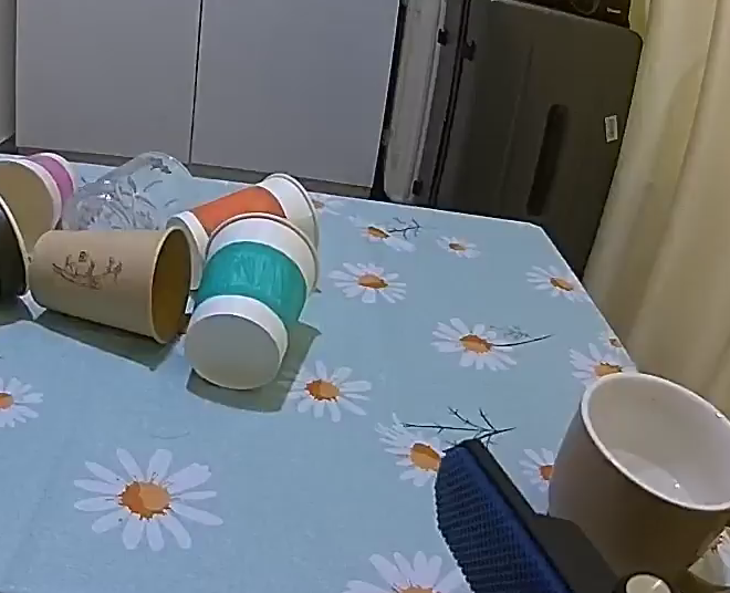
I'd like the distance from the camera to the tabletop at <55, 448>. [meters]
Roughly 0.302 m.
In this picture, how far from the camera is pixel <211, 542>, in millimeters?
Roughly 278 mm.
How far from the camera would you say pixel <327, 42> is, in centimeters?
Roughly 166.6 cm.
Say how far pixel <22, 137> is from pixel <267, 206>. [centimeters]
Roughly 156.3 cm.
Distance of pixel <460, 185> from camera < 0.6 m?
No.
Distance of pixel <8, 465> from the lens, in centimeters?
Roughly 28.3 cm.
